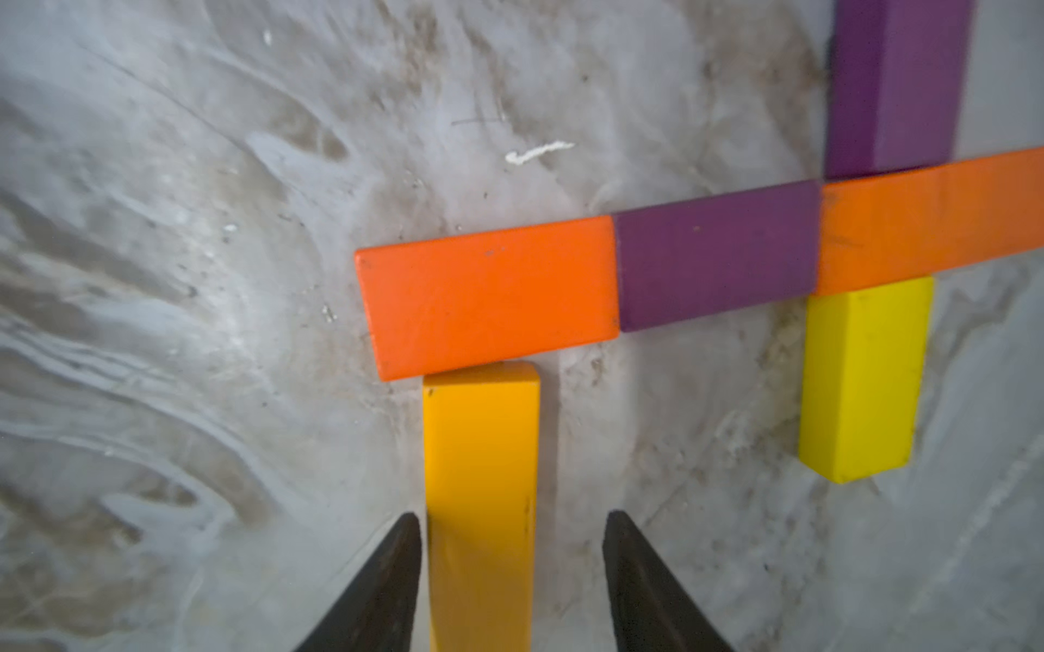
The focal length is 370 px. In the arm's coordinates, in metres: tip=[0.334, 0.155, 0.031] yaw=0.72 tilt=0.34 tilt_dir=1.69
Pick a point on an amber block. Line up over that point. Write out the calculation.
Amber block: pixel (479, 479)
Where the gripper would land: (513, 520)
Offset right in the picture ≈ -0.009 m
Offset up in the picture ≈ 0.012 m
Picture right, in the arm's axes = (cos(yaw), sin(yaw)) = (cos(0.72), sin(0.72)) = (0.752, 0.659)
Picture up, in the arm's axes = (-sin(yaw), cos(yaw)) = (-0.659, 0.752)
Move = offset right × picture right + offset up × picture up = -0.009 × (0.752, 0.659) + 0.012 × (-0.659, 0.752) = (-0.015, 0.003) m
Goal = tip + move = (0.334, 0.155) + (-0.015, 0.003) = (0.319, 0.158) m
Distance to move = √((-0.015)² + 0.003²) = 0.015 m
Already lined up (within 0.02 m)? 0.015 < 0.02, so yes
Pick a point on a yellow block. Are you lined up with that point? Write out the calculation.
Yellow block: pixel (864, 378)
Where the gripper would land: (513, 520)
Offset right in the picture ≈ 0.109 m
Offset up in the picture ≈ 0.032 m
Picture right, in the arm's axes = (cos(yaw), sin(yaw)) = (cos(0.72), sin(0.72)) = (0.752, 0.659)
Picture up, in the arm's axes = (-sin(yaw), cos(yaw)) = (-0.659, 0.752)
Move = offset right × picture right + offset up × picture up = 0.109 × (0.752, 0.659) + 0.032 × (-0.659, 0.752) = (0.061, 0.096) m
Goal = tip + move = (0.334, 0.155) + (0.061, 0.096) = (0.395, 0.251) m
Distance to move = √(0.061² + 0.096²) = 0.114 m
Lined up (within 0.02 m)? 0.114 ≥ 0.02, so no
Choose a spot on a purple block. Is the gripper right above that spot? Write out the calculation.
Purple block: pixel (899, 78)
Where the gripper would land: (513, 520)
Offset right in the picture ≈ 0.097 m
Offset up in the picture ≈ 0.108 m
Picture right, in the arm's axes = (cos(yaw), sin(yaw)) = (cos(0.72), sin(0.72)) = (0.752, 0.659)
Picture up, in the arm's axes = (-sin(yaw), cos(yaw)) = (-0.659, 0.752)
Move = offset right × picture right + offset up × picture up = 0.097 × (0.752, 0.659) + 0.108 × (-0.659, 0.752) = (0.002, 0.145) m
Goal = tip + move = (0.334, 0.155) + (0.002, 0.145) = (0.336, 0.300) m
Distance to move = √(0.002² + 0.145²) = 0.145 m
Lined up (within 0.02 m)? 0.145 ≥ 0.02, so no
